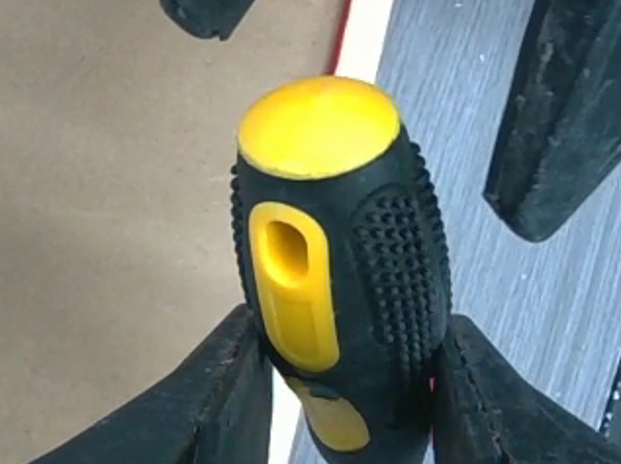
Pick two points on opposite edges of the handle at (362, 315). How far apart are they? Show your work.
Real span ~ 2.7 cm
Endpoints: (261, 334), (452, 299)
Apparent span = sqrt((452 - 261)**2 + (334 - 299)**2) = 194 px
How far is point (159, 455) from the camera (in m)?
0.08
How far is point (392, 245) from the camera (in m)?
0.11
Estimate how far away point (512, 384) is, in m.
0.10
